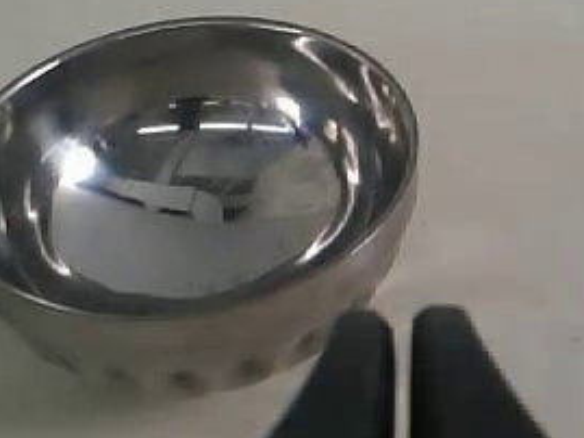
point (322, 426) observed depth - 91 mm
larger camera distance point (40, 335) or point (582, 66) - point (582, 66)
range delta point (537, 168) minus point (283, 53) - 53 mm
point (363, 204) camera distance - 323 mm
camera-to-point (454, 220) distance - 385 mm
